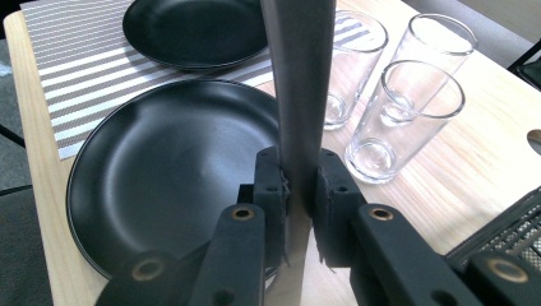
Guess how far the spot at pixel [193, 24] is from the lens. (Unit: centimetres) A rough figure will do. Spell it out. forty centimetres
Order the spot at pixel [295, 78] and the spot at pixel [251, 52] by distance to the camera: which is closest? the spot at pixel [295, 78]
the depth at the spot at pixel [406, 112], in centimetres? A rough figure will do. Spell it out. twenty centimetres
